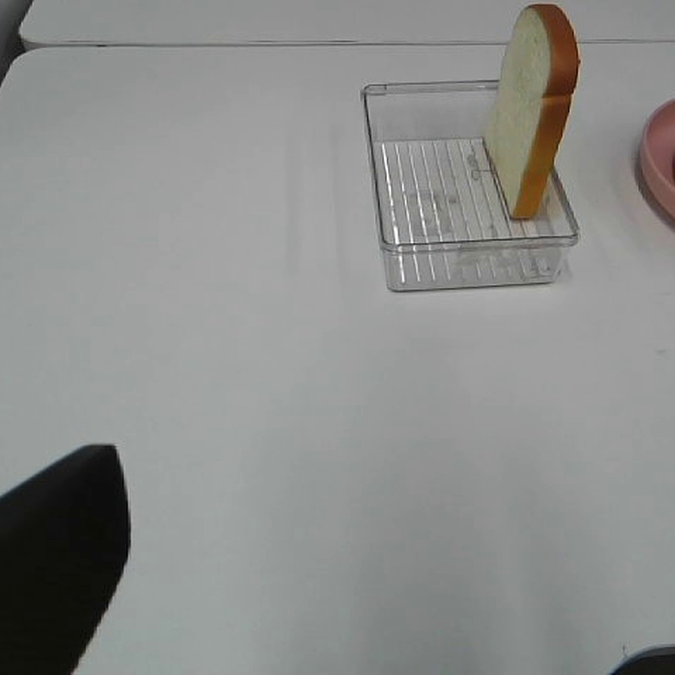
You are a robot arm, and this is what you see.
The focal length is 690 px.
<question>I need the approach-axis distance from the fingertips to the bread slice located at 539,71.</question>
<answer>approximately 38.5 cm</answer>
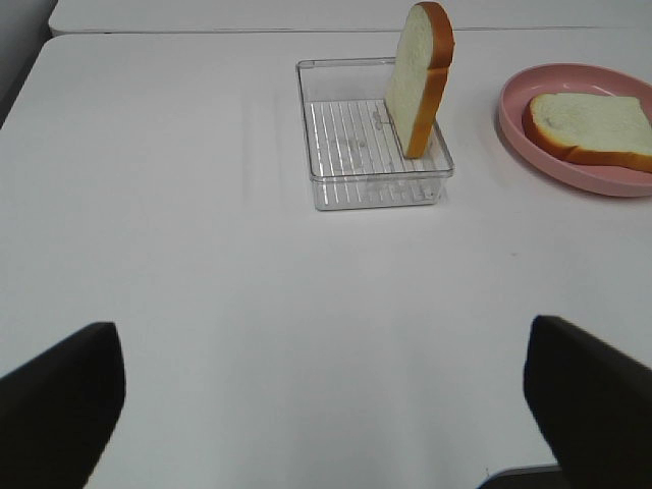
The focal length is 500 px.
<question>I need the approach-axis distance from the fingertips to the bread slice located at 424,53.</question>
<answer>approximately 38.4 cm</answer>
